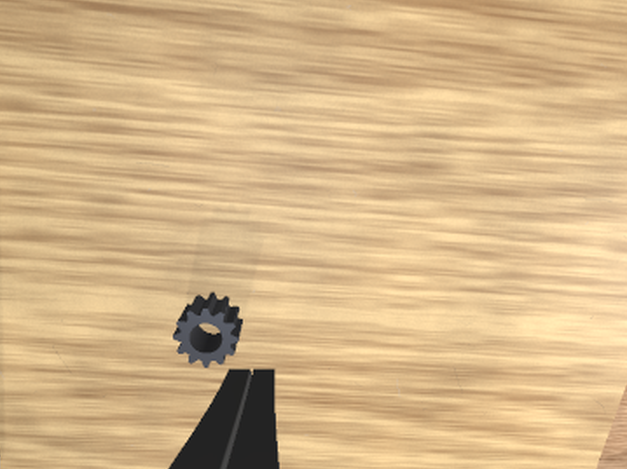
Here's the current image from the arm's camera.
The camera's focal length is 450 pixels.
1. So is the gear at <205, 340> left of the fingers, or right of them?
Left.
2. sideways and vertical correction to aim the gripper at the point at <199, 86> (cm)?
2.4 centimeters left and 8.4 centimeters up.
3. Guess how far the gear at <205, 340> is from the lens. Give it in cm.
19.5 centimeters.
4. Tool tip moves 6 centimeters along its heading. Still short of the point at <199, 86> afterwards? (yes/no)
Yes.
